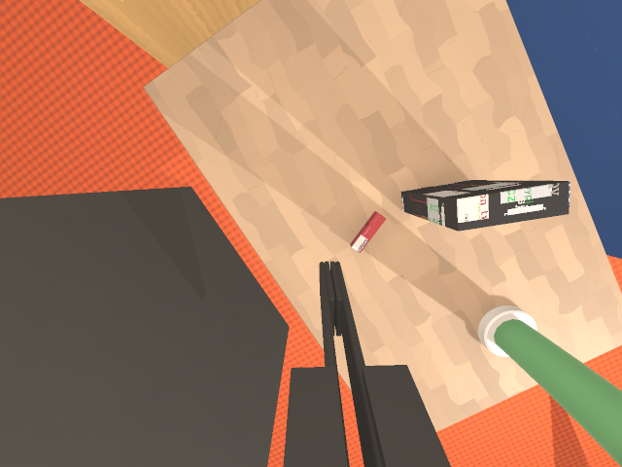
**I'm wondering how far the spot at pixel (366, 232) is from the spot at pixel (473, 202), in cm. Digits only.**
17.1

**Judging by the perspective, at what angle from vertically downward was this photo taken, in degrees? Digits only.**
12

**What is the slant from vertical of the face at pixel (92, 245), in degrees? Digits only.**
0

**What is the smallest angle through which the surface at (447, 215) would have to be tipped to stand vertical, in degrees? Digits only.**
0

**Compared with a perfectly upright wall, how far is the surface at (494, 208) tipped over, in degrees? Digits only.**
90

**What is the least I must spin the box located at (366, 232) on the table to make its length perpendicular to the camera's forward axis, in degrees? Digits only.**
55

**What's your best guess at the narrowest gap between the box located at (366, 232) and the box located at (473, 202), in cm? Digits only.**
3.2

